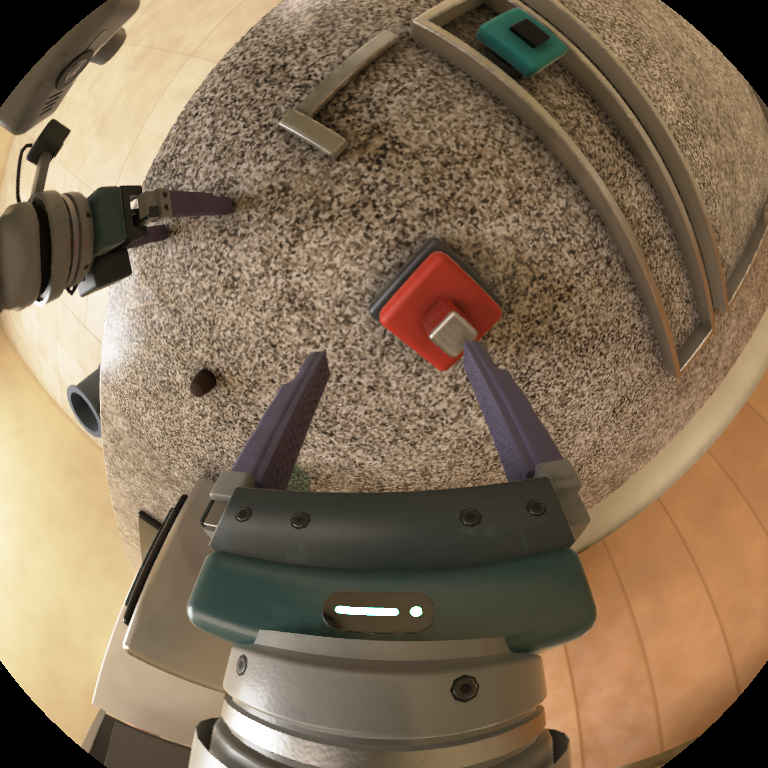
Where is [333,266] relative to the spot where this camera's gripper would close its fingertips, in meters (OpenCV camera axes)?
(-0.053, -0.094, 0.079)

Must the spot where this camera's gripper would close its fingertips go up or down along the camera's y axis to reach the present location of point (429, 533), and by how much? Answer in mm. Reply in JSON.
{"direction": "down", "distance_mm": 45}

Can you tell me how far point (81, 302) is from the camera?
1078 mm

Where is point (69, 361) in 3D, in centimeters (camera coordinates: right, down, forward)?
(-259.6, -18.6, 130.8)

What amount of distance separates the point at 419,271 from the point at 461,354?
0.250 ft

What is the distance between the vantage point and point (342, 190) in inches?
8.24

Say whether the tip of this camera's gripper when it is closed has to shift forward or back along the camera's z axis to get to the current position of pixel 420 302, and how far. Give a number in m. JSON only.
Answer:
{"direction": "forward", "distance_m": 0.040}

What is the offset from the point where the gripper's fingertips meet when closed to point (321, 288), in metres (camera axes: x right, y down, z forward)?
(-0.066, -0.076, 0.090)

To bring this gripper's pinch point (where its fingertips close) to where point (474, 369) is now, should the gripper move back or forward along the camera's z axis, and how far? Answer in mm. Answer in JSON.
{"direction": "back", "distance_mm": 29}

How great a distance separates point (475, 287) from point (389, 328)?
74 millimetres

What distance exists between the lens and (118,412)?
0.351 meters

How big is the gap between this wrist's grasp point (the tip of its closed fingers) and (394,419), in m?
0.177

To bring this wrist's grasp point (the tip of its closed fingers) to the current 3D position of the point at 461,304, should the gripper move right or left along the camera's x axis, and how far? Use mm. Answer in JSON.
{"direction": "right", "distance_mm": 53}

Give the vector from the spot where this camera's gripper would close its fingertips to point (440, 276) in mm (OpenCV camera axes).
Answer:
(35, -64, 29)

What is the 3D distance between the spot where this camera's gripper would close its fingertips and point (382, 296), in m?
0.090

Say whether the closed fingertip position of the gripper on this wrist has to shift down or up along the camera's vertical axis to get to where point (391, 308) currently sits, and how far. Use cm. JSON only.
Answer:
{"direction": "up", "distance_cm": 4.2}

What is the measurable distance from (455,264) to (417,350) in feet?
0.247

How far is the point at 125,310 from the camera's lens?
10.22 inches

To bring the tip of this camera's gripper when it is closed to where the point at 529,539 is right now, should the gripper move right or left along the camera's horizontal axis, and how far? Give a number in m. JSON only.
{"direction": "right", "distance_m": 0.023}

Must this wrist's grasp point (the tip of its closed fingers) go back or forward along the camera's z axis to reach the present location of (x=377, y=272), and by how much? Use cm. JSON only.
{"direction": "forward", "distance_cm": 8.1}
